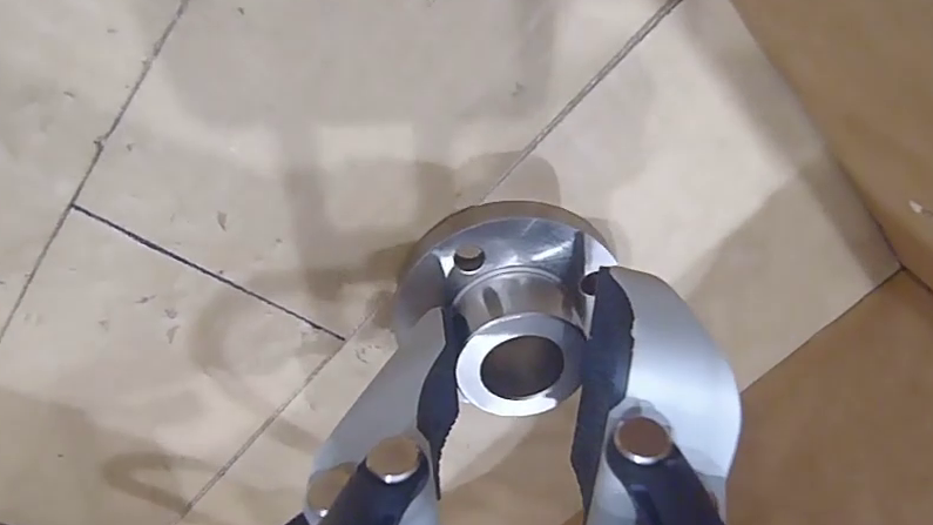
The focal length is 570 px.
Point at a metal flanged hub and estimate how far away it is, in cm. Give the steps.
Location: (512, 269)
Endpoints: (469, 401), (527, 203)
Span in the image = sqrt((527 - 469)^2 + (401 - 203)^2) = 206 px
True span: about 4.4 cm
Depth = focal length * true span / span in the image = 570 * 4.4 / 206 = 12.2 cm
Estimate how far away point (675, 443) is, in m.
0.09
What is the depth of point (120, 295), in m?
0.12
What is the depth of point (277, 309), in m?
0.13
